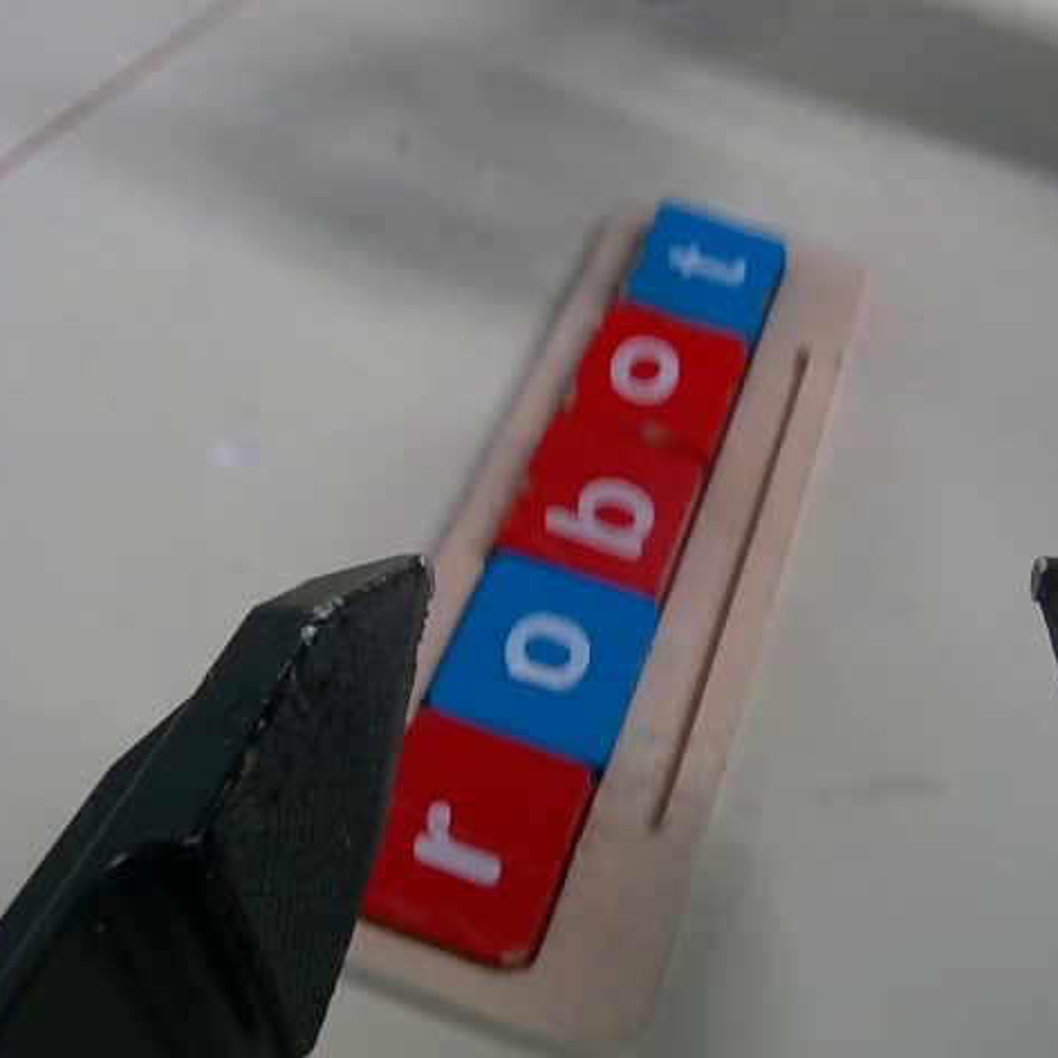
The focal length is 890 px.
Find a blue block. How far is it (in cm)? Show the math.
Pixel: (543, 664)
Edge pixels: (461, 625), (634, 687)
Span in pixels = √((634 − 461)² + (687 − 625)²) = 184 px
Physical span ≈ 3.1 cm
Depth = focal length × physical span / span in pixels = 890 × 3.1 / 184 = 15.0 cm
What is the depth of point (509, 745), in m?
0.142
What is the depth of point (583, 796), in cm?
14.0
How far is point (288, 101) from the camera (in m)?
0.221
